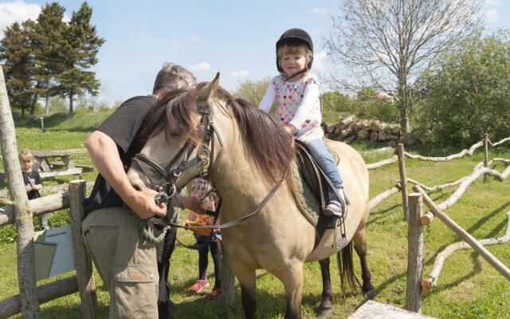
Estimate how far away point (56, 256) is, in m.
2.570
